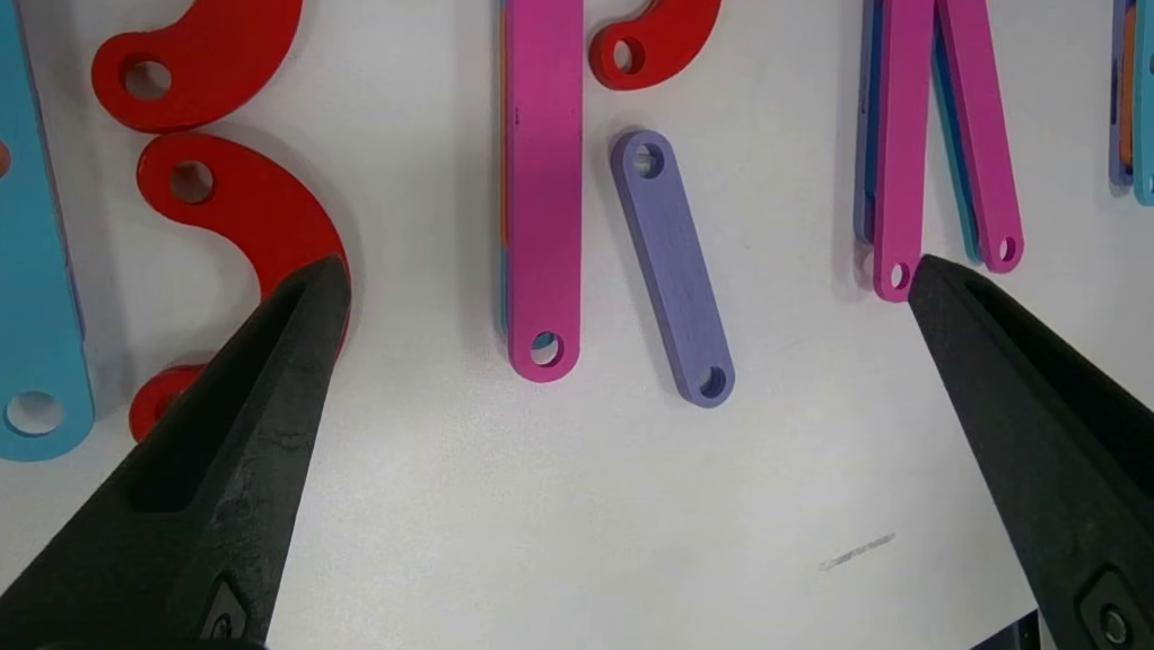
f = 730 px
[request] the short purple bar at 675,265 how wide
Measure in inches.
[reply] 0.8 in
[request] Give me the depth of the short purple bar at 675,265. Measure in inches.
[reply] 8.4 in
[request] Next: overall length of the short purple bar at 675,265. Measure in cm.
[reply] 8.7 cm
